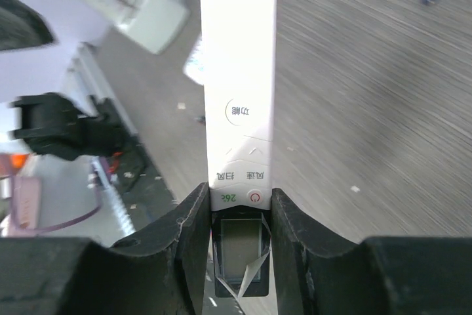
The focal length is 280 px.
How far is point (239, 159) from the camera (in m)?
0.12
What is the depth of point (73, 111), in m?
0.42
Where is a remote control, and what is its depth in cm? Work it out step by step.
Position in the image: (238, 23)
Opposite edges: (205, 105), (273, 105)
Size in the image = 273 - 205 = 68 px
Actual size ≈ 2.7 cm
Depth = focal length · actual size / size in the image = 280 · 2.7 / 68 = 11.1 cm
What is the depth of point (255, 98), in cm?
11.4
